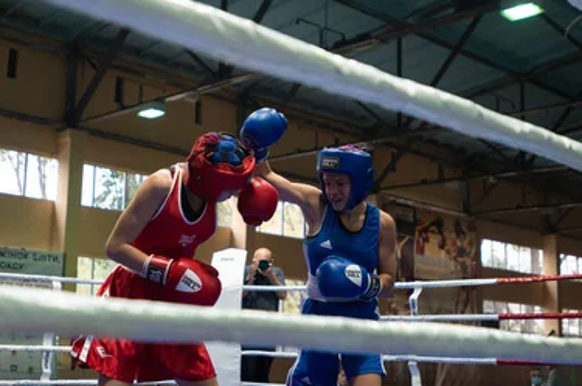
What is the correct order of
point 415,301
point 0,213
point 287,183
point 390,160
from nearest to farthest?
point 287,183 → point 415,301 → point 0,213 → point 390,160

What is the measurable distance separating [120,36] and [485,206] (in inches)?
357

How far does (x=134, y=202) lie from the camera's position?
6.15 ft

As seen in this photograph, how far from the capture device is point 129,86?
34.7ft

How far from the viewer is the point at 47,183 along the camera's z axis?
9.96 m

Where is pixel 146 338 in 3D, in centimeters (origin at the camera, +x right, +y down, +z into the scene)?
(-13, 13, 71)

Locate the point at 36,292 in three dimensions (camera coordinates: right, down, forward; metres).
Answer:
(-0.22, 0.09, 0.68)

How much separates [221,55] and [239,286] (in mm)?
3918

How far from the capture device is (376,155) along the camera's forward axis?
13.7 metres

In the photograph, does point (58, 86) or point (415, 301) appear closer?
point (415, 301)

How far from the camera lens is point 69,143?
9.79 meters

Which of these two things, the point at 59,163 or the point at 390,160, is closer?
the point at 59,163

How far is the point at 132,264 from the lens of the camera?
182cm

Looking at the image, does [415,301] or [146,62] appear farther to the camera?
[146,62]

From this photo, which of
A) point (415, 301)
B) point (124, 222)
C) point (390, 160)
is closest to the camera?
point (124, 222)

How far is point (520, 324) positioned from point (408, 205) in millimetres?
3520

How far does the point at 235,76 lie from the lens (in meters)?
9.27

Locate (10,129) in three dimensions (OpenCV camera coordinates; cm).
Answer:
(-338, -77, 940)

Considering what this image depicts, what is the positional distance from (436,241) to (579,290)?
5.03 m

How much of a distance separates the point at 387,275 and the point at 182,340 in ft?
5.38

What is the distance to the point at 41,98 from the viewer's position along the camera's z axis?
973 cm

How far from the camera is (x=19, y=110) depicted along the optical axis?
949 centimetres

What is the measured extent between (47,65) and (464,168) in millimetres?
8439
